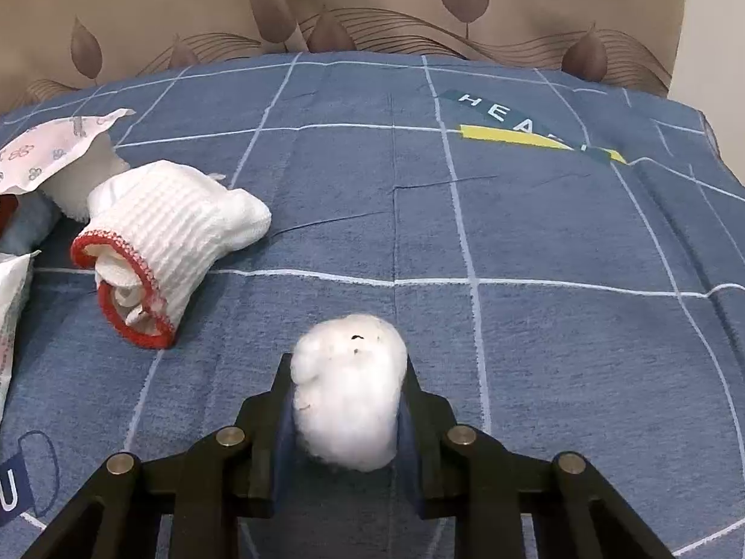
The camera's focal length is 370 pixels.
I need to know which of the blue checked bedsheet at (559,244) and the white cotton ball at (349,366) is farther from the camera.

the blue checked bedsheet

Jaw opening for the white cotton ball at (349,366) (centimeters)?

2.8 cm

